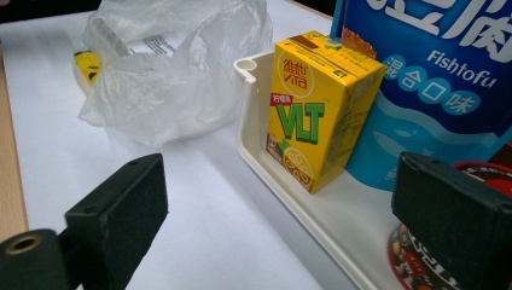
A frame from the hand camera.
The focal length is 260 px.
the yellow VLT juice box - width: 0.073 metres.
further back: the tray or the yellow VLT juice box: The tray.
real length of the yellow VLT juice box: 0.108 metres.
